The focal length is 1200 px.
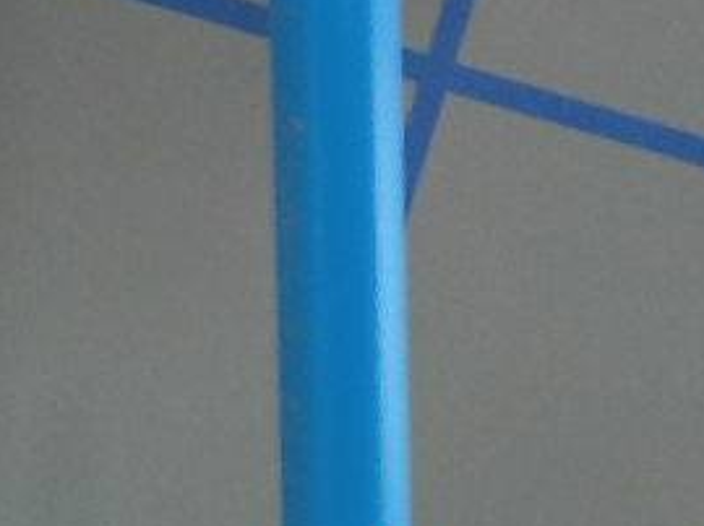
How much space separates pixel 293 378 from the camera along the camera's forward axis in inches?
5.19

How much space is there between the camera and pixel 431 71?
39.2cm

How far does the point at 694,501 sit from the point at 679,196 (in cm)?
10.5

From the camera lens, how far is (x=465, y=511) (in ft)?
1.340

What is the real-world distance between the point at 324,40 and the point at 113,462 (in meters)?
0.279

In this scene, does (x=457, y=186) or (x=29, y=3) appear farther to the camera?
(x=457, y=186)

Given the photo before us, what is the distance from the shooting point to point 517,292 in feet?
1.332

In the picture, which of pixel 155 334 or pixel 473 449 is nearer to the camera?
pixel 155 334

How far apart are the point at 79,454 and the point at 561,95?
19.6 centimetres

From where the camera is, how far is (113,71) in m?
0.368

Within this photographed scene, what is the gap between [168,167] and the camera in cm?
37.5

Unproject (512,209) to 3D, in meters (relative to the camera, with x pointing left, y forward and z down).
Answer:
(-0.052, 0.403, -0.018)

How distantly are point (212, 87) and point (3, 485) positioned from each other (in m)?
0.142

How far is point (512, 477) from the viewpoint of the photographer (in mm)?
411

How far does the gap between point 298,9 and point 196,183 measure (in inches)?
10.09

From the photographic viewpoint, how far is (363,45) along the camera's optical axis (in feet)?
0.410

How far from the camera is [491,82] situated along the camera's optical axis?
397mm

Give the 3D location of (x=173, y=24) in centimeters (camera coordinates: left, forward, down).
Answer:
(5.6, 37.1, -7.5)

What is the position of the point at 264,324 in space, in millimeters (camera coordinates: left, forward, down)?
(28, 386, 20)

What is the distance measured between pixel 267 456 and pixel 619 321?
0.417ft
